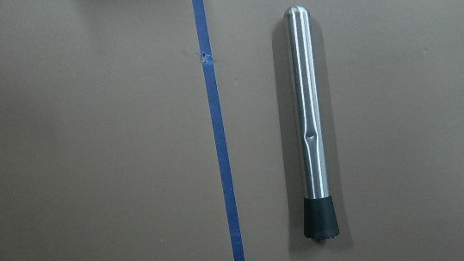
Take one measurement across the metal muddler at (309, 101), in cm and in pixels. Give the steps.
Actual size ≈ 20.5 cm
Edges: (301, 7), (322, 239)
Size in the image = √((322 − 301)² + (239 − 7)²) = 233 px
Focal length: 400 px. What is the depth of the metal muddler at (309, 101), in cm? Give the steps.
Depth = focal length × actual size / size in the image = 400 × 20.5 / 233 = 35.2 cm
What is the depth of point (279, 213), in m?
0.373
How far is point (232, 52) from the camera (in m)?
0.370
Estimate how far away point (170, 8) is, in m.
0.366
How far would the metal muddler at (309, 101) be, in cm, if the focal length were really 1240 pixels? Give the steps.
Depth = focal length × actual size / size in the image = 1240 × 20.5 / 233 = 109.1 cm
